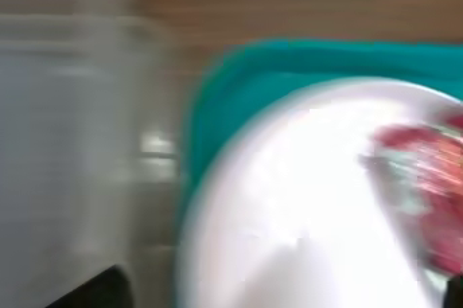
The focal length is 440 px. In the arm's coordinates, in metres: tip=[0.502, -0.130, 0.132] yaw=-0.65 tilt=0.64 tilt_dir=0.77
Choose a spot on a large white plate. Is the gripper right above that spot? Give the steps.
Large white plate: at (307, 304)
Spot straight below the gripper: (256, 248)
Error right in the image: about 0.026 m
Error up in the image: about -0.028 m
Image right, in the arm's axes = (cos(yaw), sin(yaw)) = (cos(-0.65), sin(-0.65)) = (0.796, -0.605)
Image up, in the arm's axes = (-sin(yaw), cos(yaw)) = (0.605, 0.796)
Move = error right * image right + error up * image up = 0.026 * (0.796, -0.605) + (-0.028) * (0.605, 0.796) = (0.004, -0.038) m
New position = tip + move = (0.502, -0.130) + (0.004, -0.038) = (0.506, -0.168) m
Distance to move = sqrt(0.004^2 + (-0.038)^2) = 0.038 m
Lined up (within 0.02 m)? 0.038 >= 0.02, so no
